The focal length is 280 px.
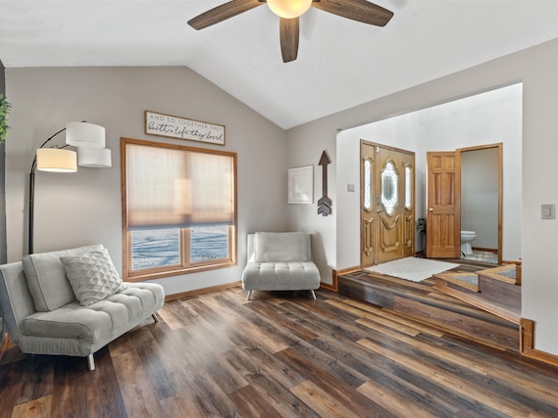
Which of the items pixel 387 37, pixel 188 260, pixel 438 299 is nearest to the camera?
pixel 387 37

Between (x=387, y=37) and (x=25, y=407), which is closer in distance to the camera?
(x=25, y=407)

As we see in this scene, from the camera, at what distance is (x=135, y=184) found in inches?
137

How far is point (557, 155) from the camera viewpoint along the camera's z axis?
205cm

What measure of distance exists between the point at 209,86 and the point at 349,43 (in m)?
2.11

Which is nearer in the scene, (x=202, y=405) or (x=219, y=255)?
(x=202, y=405)

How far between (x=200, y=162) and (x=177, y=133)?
474mm

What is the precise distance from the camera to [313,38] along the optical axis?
106 inches

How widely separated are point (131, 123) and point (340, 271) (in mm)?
3258

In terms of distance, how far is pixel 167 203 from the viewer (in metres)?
3.69

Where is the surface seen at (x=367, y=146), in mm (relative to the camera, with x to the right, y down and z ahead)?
(1357, -963, 4284)

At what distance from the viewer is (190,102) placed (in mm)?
3824

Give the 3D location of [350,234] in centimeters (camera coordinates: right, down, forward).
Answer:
(103, 37, 403)

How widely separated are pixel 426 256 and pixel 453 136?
224cm

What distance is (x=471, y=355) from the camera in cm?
223

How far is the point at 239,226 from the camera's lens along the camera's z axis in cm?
426

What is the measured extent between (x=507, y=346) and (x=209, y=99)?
4273 mm

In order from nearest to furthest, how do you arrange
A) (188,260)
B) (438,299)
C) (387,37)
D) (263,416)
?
(263,416) → (387,37) → (438,299) → (188,260)

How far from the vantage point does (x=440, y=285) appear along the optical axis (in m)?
3.26

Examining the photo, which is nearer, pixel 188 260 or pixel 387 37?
pixel 387 37

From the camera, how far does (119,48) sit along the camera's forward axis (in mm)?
2898

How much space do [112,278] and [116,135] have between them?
5.41 ft

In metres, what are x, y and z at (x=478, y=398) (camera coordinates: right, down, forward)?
(1.26, 1.20, 1.74)
